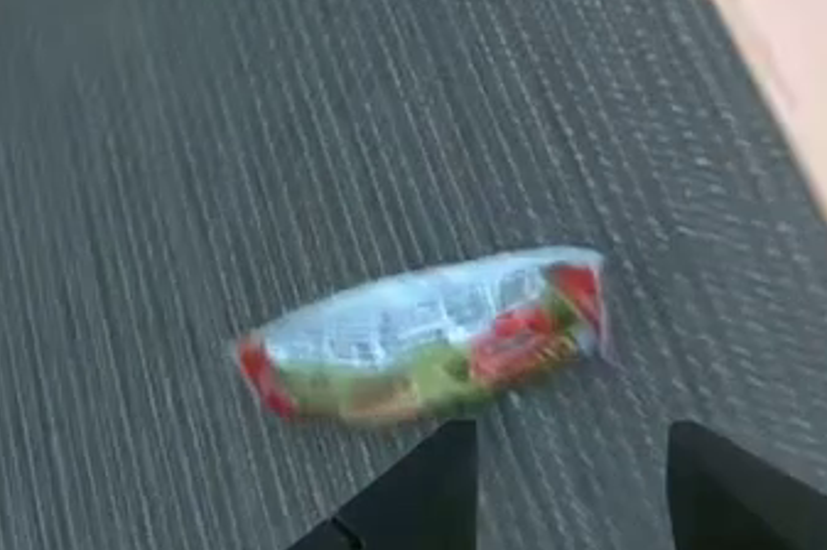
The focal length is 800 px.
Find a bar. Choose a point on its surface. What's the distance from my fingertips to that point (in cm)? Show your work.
Where the fingertips would meet: pixel (577, 452), depth: about 10.9 cm
Bar: pixel (423, 340), depth: about 25.1 cm
Forward = object depth - fingertip depth = 25.1 - 10.9 = 14.2 cm
Right of the fingertips: about -3.4 cm
Down from the fingertips: about -1.1 cm
Total distance = sqrt(forward^2 + right^2 + down^2) = sqrt(14.2^2 + (-3.4)^2 + (-1.1)^2) = 14.6 cm
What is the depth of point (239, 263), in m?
0.31
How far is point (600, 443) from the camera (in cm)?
25.0
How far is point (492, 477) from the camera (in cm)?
25.8
